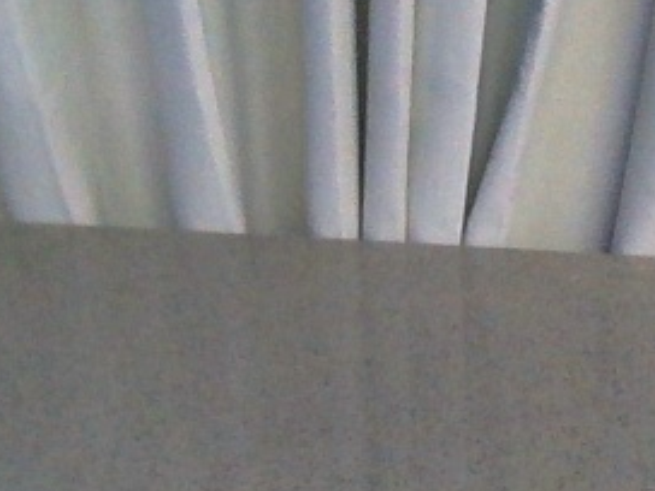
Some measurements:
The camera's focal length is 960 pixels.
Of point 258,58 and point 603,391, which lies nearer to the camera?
point 603,391
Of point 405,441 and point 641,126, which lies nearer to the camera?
point 405,441
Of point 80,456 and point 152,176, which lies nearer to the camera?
point 80,456
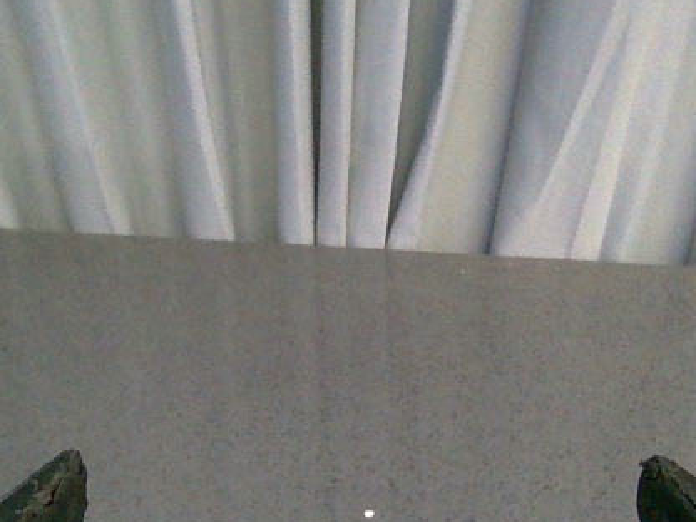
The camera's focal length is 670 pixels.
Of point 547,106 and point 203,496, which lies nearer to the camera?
point 203,496
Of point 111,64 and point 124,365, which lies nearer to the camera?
point 124,365
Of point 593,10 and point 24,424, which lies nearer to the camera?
point 24,424
